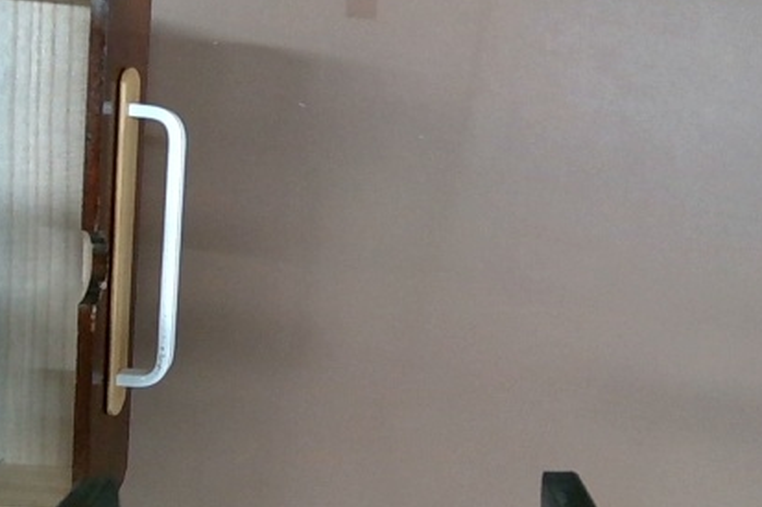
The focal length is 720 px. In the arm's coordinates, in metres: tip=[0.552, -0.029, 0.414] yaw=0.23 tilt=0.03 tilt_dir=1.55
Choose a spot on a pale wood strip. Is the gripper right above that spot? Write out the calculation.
Pale wood strip: pixel (120, 240)
Spot straight below the gripper: (356, 215)
Offset right in the picture ≈ -0.135 m
Offset up in the picture ≈ 0.007 m, ignoring height (the point only appears below the landing spot because of the viewpoint)
Picture right, in the arm's axes = (cos(yaw), sin(yaw)) = (cos(0.23), sin(0.23)) = (0.974, 0.228)
Picture up, in the arm's axes = (-sin(yaw), cos(yaw)) = (-0.228, 0.974)
Move = offset right × picture right + offset up × picture up = -0.135 × (0.974, 0.228) + 0.007 × (-0.228, 0.974) = (-0.133, -0.024) m
Target = tip + move = (0.552, -0.029) + (-0.133, -0.024) = (0.419, -0.053) m
Length of the move = √((-0.133)² + (-0.024)²) = 0.135 m
Lined up (within 0.02 m)? 0.135 ≥ 0.02, so no
